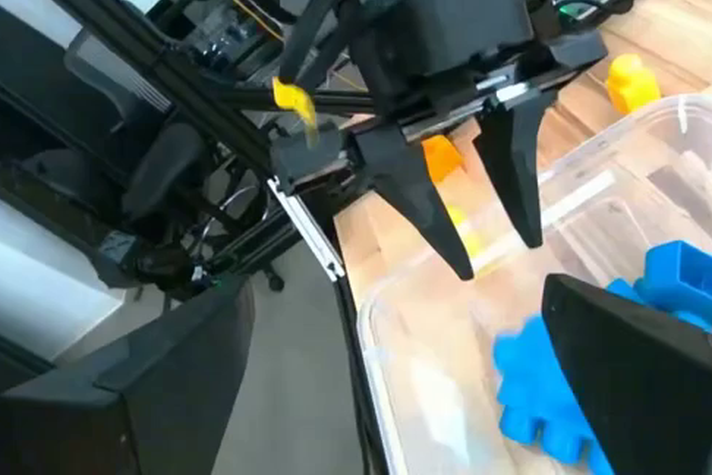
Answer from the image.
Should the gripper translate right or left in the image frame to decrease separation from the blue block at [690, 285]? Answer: Right
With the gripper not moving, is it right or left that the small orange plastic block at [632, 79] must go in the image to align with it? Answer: Left
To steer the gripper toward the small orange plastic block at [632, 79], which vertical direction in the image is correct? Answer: Up
